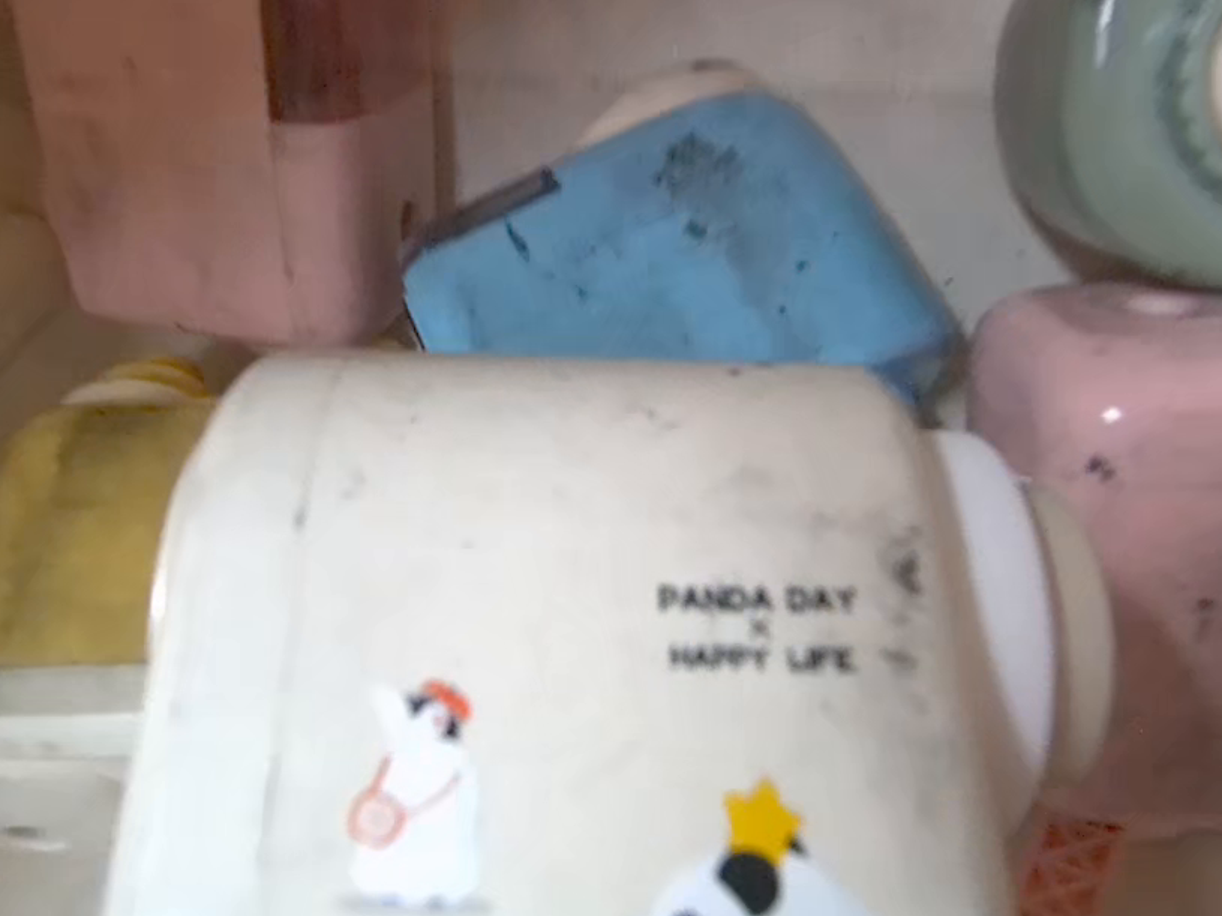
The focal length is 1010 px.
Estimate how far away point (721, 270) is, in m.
0.163
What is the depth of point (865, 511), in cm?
8.3
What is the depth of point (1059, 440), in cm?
13.9
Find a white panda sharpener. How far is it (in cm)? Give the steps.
Pixel: (593, 789)
Edge pixels: (111, 847), (1006, 847)
Apparent size = 1006 - 111 = 895 px
True size ≈ 6.3 cm
Distance = focal length * true size / apparent size = 1010 * 6.3 / 895 = 7.1 cm
